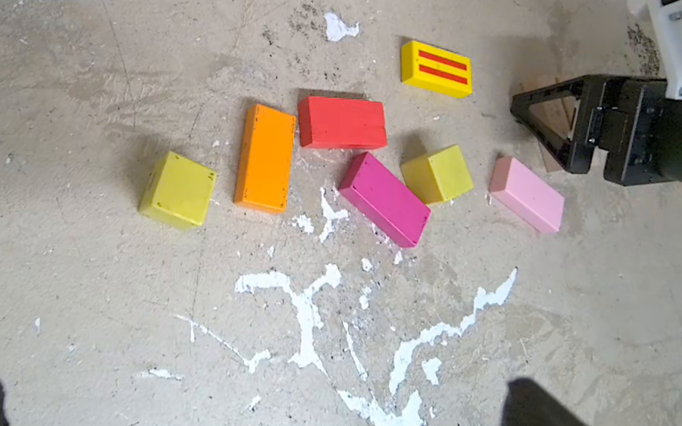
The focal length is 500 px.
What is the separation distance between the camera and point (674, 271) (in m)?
0.539

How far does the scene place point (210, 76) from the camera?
298 mm

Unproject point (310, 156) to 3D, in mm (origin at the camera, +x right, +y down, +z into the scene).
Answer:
(-22, -36, 333)

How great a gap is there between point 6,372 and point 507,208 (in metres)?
0.355

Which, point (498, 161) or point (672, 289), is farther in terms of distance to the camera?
point (672, 289)

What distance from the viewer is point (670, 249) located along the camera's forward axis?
54.2 cm

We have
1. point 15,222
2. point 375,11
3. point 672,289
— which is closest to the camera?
point 15,222

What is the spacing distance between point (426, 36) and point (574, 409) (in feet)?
0.931

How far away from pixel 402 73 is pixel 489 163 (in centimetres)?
9.9

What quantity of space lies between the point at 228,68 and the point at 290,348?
163 mm

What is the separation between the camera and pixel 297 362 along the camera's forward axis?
314 mm

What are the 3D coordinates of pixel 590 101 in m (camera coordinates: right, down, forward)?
(0.167, -0.074, 0.373)

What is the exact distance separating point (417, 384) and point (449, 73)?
205mm

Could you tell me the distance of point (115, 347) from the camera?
256mm

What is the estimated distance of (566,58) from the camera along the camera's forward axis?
1.646ft

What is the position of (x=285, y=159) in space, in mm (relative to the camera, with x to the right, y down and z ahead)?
(-35, -31, 306)

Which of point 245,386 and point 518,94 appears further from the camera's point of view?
point 518,94

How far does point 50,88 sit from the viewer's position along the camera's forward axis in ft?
0.804

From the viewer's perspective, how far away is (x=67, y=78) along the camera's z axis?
0.250 m

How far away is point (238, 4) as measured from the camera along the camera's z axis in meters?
0.314

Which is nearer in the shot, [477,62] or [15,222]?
[15,222]

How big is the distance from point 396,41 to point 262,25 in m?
0.114

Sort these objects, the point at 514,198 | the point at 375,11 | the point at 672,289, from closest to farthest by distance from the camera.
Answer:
1. the point at 375,11
2. the point at 514,198
3. the point at 672,289
